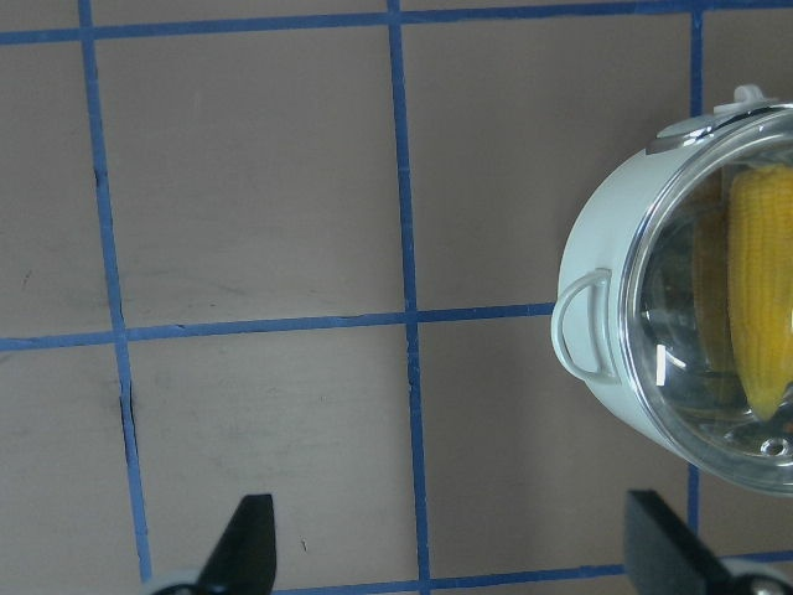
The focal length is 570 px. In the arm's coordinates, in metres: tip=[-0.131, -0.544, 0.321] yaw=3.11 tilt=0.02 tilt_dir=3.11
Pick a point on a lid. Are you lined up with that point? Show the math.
Lid: pixel (706, 298)
Spot straight below the gripper: (406, 328)
Offset right in the picture ≈ 0.224 m
Offset up in the picture ≈ 0.027 m
Picture right, in the arm's axes = (cos(yaw), sin(yaw)) = (cos(3.11), sin(3.11)) = (-1.000, 0.032)
Picture up, in the arm's axes = (-sin(yaw), cos(yaw)) = (-0.032, -1.000)
Move = offset right × picture right + offset up × picture up = 0.224 × (-1.000, 0.032) + 0.027 × (-0.032, -1.000) = (-0.225, -0.020) m
Target = tip + move = (-0.131, -0.544) + (-0.225, -0.020) = (-0.356, -0.564) m
Distance to move = √((-0.225)² + (-0.020)²) = 0.226 m
Lined up (within 0.02 m)? 0.226 ≥ 0.02, so no
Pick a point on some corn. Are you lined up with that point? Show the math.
Corn: pixel (761, 192)
Spot straight below the gripper: (406, 328)
Offset right in the picture ≈ 0.238 m
Offset up in the picture ≈ 0.103 m
Picture right, in the arm's axes = (cos(yaw), sin(yaw)) = (cos(3.11), sin(3.11)) = (-1.000, 0.032)
Picture up, in the arm's axes = (-sin(yaw), cos(yaw)) = (-0.032, -1.000)
Move = offset right × picture right + offset up × picture up = 0.238 × (-1.000, 0.032) + 0.103 × (-0.032, -1.000) = (-0.241, -0.095) m
Target = tip + move = (-0.131, -0.544) + (-0.241, -0.095) = (-0.372, -0.639) m
Distance to move = √((-0.241)² + (-0.095)²) = 0.259 m
Lined up (within 0.02 m)? 0.259 ≥ 0.02, so no
